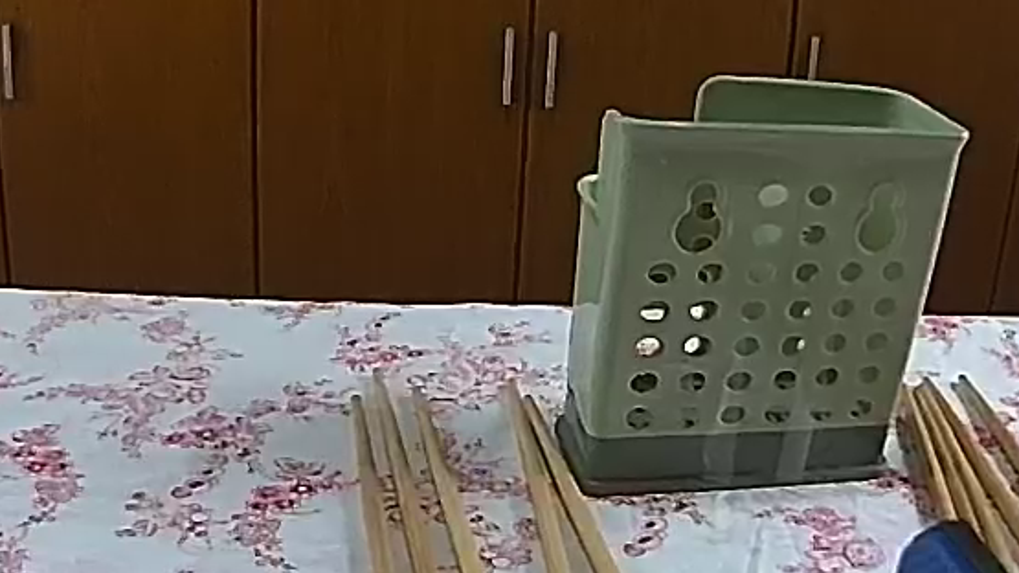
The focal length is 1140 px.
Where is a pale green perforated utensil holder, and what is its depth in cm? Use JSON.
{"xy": [761, 237], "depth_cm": 37.9}
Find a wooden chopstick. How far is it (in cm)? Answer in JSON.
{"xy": [588, 535], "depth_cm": 37.7}
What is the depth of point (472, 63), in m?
1.56
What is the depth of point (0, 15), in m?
1.51
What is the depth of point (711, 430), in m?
0.41
